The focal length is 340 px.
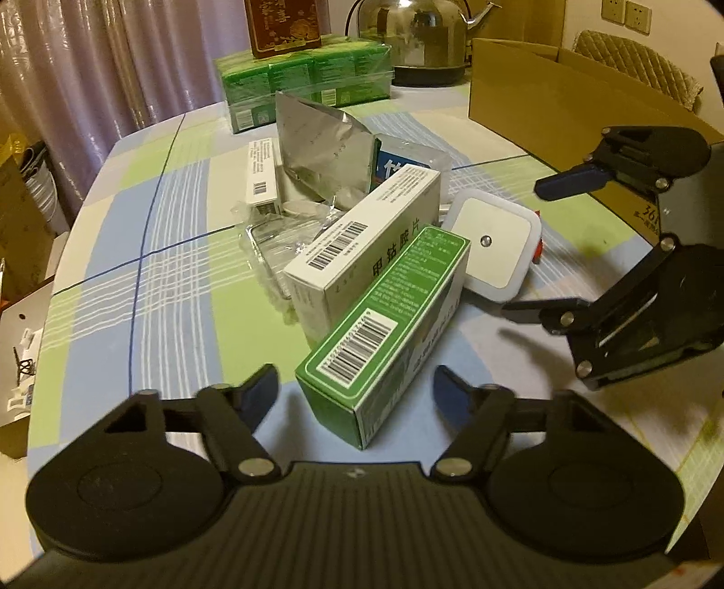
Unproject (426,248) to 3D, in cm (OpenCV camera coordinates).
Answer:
(3.6, -2.1, 17.4)

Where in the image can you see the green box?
(384,335)

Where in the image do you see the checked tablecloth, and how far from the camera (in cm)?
(172, 253), 27.4 cm

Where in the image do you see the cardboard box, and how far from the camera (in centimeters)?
[543, 100], 30.2 centimeters

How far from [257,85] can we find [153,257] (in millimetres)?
289

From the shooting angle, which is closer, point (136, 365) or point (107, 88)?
point (136, 365)

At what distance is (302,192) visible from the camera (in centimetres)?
32.1

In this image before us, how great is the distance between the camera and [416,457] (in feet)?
0.510

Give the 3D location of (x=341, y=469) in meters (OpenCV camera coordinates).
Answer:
(-0.003, 0.036, 0.061)

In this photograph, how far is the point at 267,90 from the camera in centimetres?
41.0

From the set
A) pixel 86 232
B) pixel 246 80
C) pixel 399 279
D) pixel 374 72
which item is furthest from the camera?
pixel 374 72

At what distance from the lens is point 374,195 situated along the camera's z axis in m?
0.187

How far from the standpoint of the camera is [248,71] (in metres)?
0.380

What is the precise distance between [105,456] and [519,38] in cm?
110.6

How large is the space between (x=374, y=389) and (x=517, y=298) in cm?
14.4

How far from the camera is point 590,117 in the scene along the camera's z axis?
25.5cm

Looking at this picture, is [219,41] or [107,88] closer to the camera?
[107,88]

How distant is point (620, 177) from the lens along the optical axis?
5.74 inches

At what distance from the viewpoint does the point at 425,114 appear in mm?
446

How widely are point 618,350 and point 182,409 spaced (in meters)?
0.161
